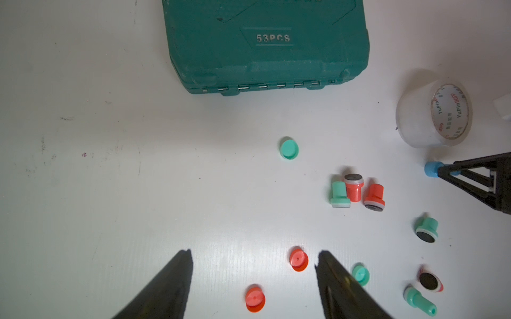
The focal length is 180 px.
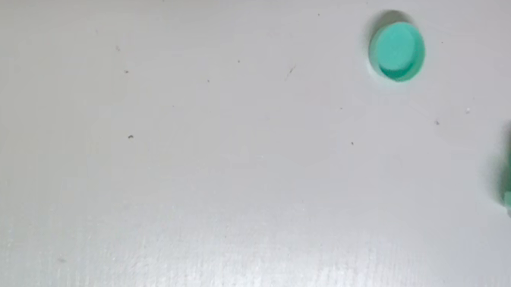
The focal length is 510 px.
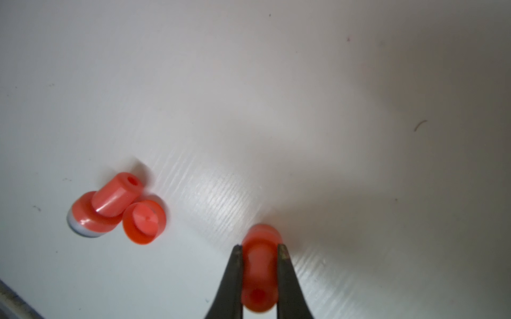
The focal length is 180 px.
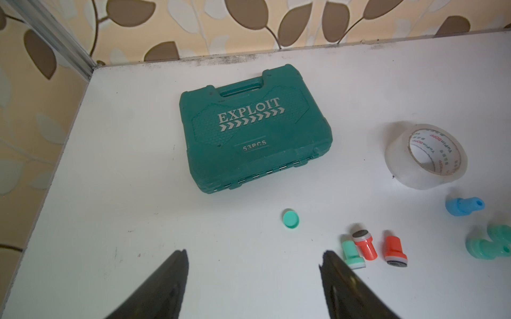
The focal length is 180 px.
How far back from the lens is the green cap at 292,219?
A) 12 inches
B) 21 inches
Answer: A) 12 inches
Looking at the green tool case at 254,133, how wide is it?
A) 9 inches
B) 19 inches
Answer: A) 9 inches
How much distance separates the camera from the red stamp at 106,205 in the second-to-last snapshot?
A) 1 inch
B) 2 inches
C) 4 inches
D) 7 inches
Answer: C) 4 inches
